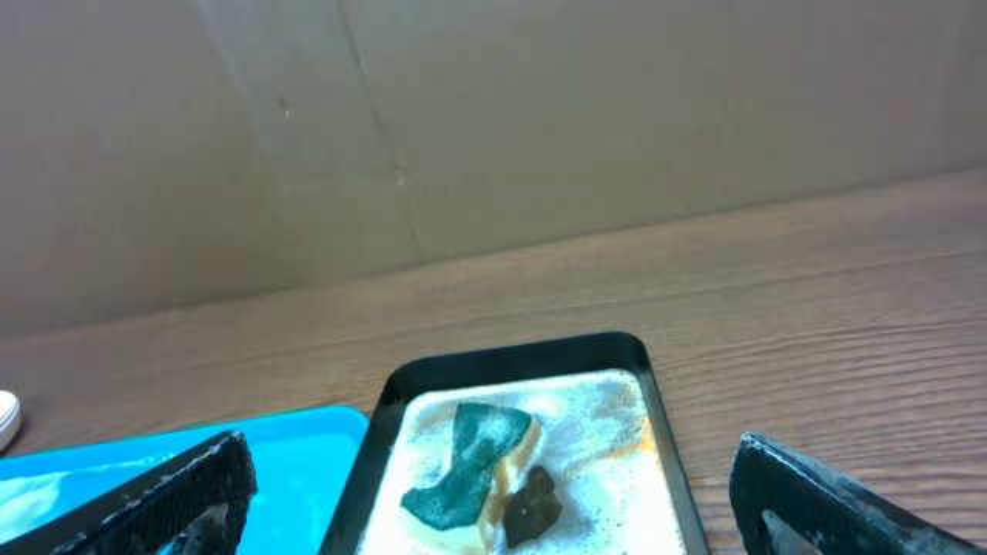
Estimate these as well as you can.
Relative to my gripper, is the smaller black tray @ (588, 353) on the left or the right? right
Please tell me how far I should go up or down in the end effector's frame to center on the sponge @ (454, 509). down by 15.1 centimetres
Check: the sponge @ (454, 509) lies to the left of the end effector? yes
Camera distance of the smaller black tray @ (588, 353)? 36.6 centimetres
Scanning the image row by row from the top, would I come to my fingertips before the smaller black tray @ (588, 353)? no
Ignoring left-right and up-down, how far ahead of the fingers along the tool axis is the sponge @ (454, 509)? 11.7 centimetres
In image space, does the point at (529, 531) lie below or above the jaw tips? below
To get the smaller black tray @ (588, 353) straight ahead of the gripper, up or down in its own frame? down
